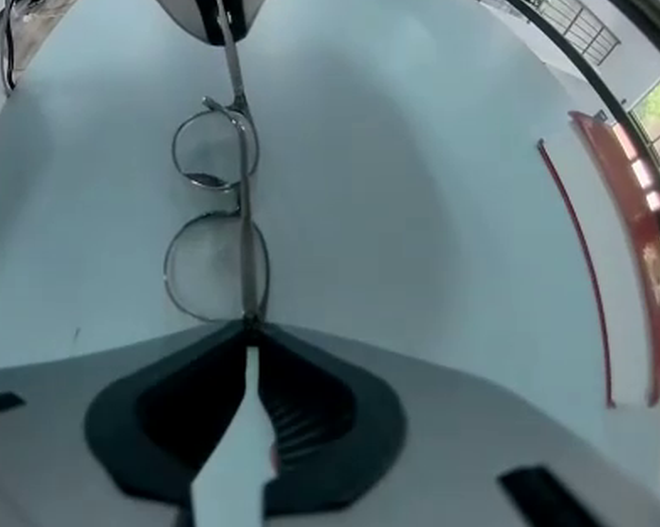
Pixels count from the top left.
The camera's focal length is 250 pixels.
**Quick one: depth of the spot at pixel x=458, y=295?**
~161 millimeters

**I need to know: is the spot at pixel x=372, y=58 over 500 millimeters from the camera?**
no

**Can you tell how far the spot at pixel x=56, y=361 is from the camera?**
~93 millimeters

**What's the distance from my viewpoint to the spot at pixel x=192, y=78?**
~142 millimeters

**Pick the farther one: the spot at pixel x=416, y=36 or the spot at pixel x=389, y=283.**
the spot at pixel x=416, y=36

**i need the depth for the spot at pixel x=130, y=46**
~132 millimeters

